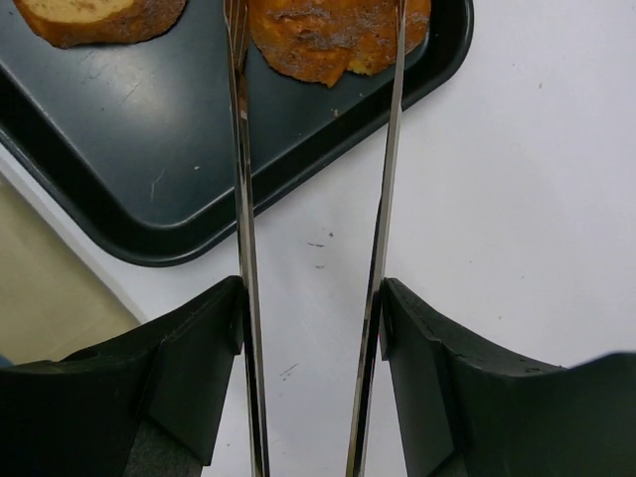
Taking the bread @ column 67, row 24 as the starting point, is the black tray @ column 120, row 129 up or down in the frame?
down
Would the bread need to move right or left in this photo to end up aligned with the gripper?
right
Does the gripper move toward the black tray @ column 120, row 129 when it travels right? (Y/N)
N
